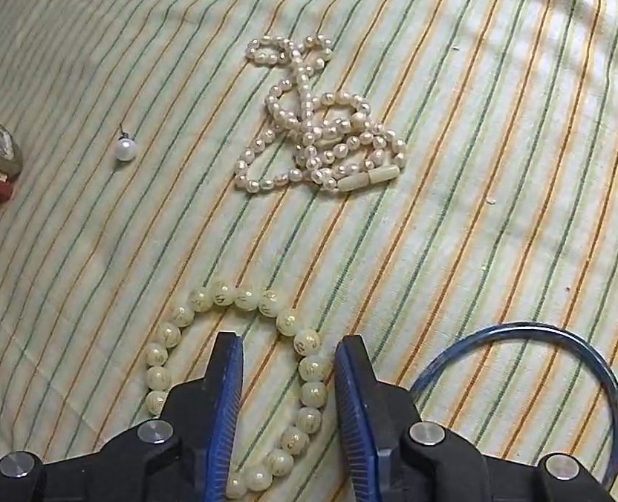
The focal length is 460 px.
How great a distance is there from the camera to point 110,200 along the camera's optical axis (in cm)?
15.3

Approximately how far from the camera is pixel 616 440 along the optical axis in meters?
0.100

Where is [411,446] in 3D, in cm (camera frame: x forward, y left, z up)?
(7.7, -1.9, -3.6)

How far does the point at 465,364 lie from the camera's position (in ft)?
0.382

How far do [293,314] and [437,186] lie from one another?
0.183 feet

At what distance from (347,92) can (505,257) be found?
0.072 meters

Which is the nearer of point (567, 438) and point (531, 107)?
point (567, 438)

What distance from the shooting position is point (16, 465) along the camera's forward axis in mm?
62

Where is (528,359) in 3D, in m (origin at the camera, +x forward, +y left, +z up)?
(0.113, -0.060, -0.030)

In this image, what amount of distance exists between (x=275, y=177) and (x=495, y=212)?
0.067 meters

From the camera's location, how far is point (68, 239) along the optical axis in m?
0.153

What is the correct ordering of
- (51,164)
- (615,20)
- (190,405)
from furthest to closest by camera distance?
(51,164) > (615,20) > (190,405)

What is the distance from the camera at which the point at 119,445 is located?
73mm

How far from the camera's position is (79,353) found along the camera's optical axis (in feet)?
0.463

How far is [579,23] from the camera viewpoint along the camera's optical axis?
12.6 centimetres

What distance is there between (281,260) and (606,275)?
0.097 metres

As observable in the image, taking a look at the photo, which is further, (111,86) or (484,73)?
(111,86)

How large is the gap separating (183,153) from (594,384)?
149 mm

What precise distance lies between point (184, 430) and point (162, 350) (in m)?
0.057

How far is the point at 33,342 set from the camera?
146 mm

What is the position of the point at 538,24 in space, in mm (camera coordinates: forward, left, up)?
(131, -82, 78)

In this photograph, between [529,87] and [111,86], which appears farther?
[111,86]

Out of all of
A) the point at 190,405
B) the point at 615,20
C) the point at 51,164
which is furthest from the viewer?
the point at 51,164
